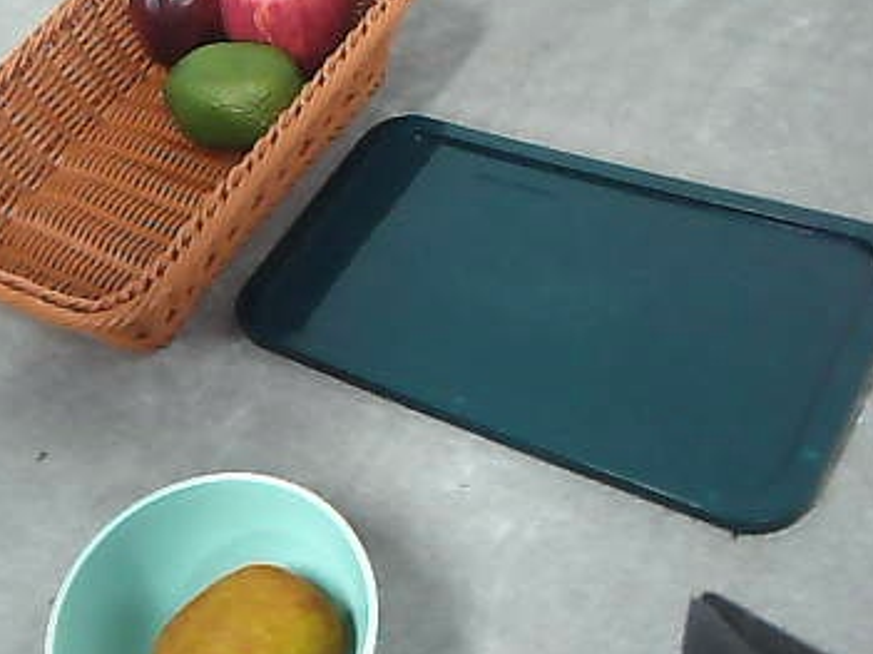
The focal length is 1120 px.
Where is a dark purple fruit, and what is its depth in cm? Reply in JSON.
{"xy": [177, 16], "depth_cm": 61.3}
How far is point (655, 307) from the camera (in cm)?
48.9
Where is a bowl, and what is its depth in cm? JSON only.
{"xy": [197, 528], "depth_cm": 45.9}
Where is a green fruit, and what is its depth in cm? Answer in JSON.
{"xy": [227, 90], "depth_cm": 56.7}
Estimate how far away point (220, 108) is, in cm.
56.9
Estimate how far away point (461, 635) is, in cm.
42.7
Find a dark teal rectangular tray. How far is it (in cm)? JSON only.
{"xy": [675, 339], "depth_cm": 47.7}
